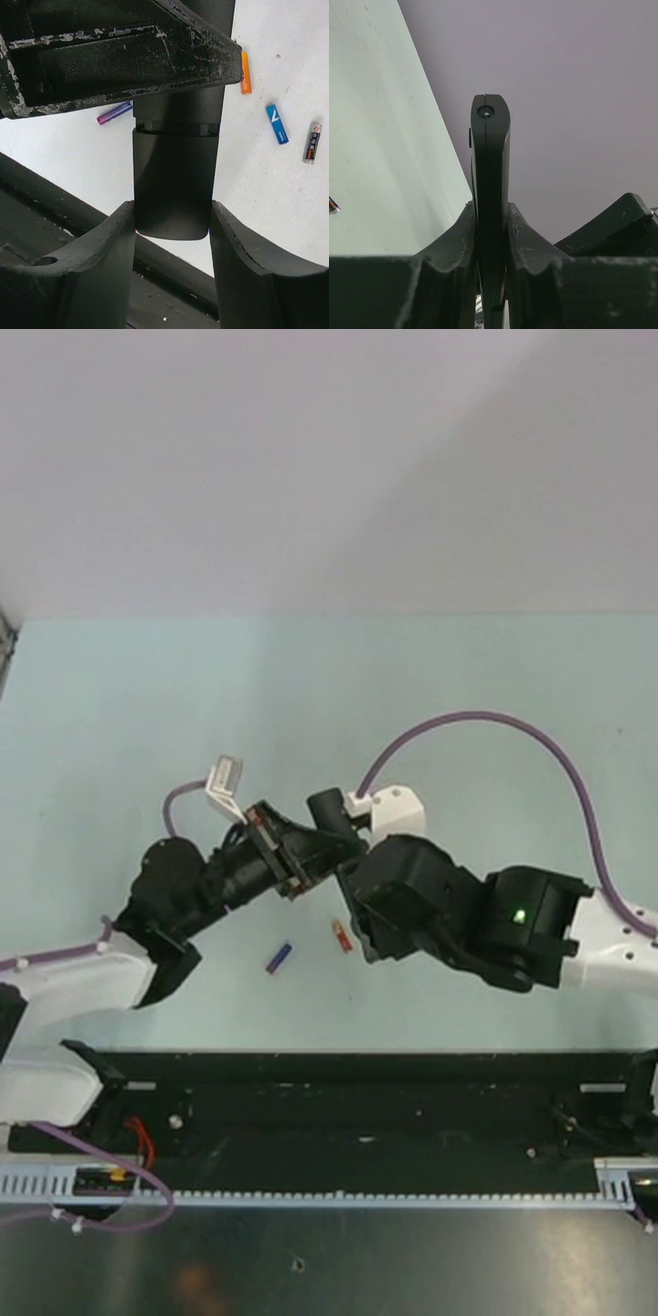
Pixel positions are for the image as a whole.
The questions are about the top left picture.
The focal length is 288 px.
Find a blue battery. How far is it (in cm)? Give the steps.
Pixel: (276, 124)
Edge pixels: (269, 105), (285, 143)
Apparent size = sqrt((285 - 269)^2 + (143 - 105)^2) = 41 px
Actual size ≈ 4.3 cm
Distance from the camera = focal length * actual size / apparent size = 288 * 4.3 / 41 = 30.2 cm
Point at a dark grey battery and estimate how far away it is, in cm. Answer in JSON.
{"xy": [312, 142], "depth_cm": 29.8}
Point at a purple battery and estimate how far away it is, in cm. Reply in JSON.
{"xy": [115, 113], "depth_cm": 32.3}
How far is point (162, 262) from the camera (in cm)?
33.7
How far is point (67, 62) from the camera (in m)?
0.097
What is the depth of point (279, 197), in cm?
31.4
